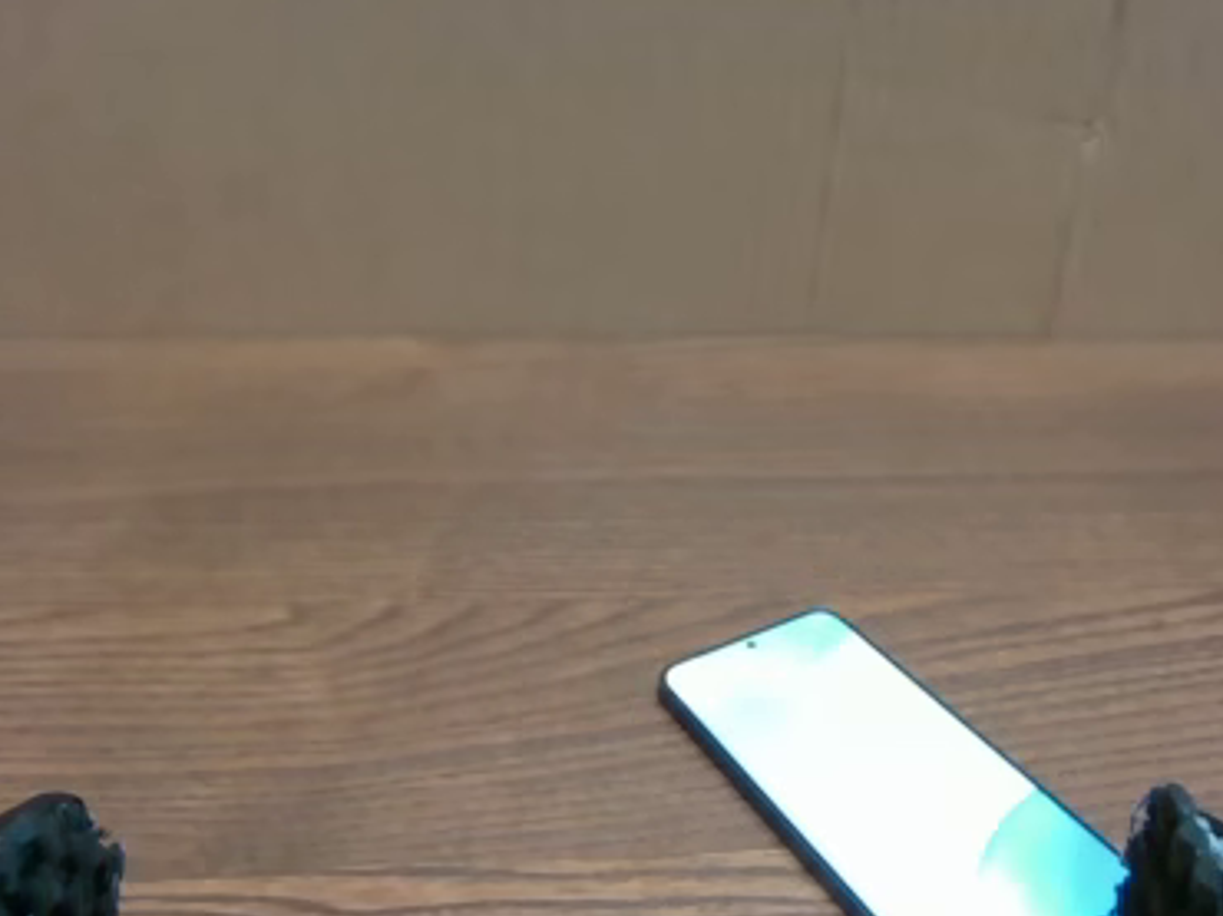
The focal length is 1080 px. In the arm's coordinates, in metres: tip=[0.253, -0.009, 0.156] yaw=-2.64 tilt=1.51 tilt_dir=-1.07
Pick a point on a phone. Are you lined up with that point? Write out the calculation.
Phone: pixel (970, 871)
Where the gripper would land if lowered vertically: below the picture
Offset right in the picture ≈ 0.100 m
Offset up in the picture ≈ 0.135 m
Picture right, in the arm's axes = (cos(yaw), sin(yaw)) = (cos(-2.64), sin(-2.64)) = (-0.877, -0.481)
Picture up, in the arm's axes = (-sin(yaw), cos(yaw)) = (0.481, -0.877)
Move = offset right × picture right + offset up × picture up = 0.100 × (-0.877, -0.481) + 0.135 × (0.481, -0.877) = (-0.023, -0.166) m
Target = tip + move = (0.253, -0.009) + (-0.023, -0.166) = (0.230, -0.175) m
Length of the move = √((-0.023)² + (-0.166)²) = 0.168 m
Lined up (within 0.02 m)? 0.168 ≥ 0.02, so no
